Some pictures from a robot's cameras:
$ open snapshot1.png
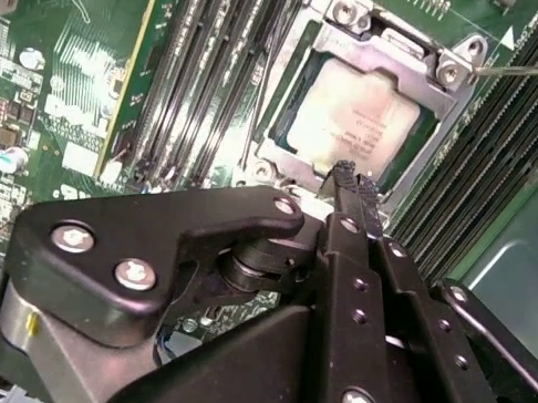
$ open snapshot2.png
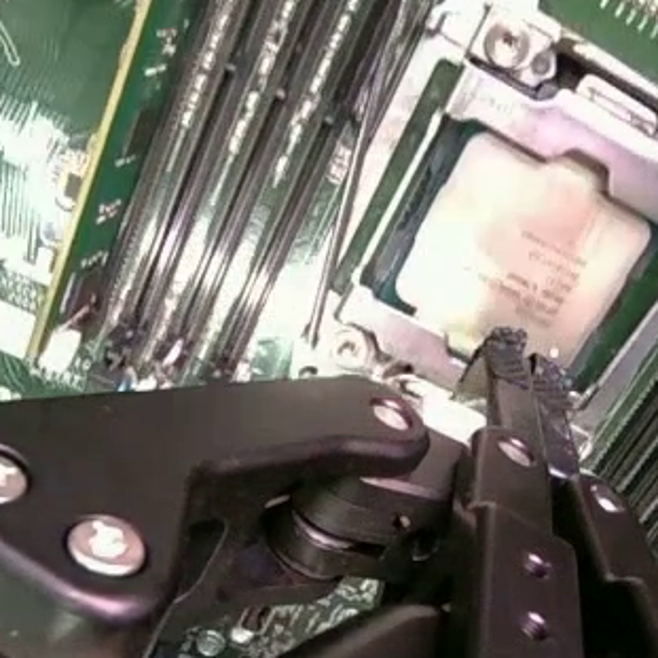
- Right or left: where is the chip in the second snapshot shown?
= right
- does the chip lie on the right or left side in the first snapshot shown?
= right
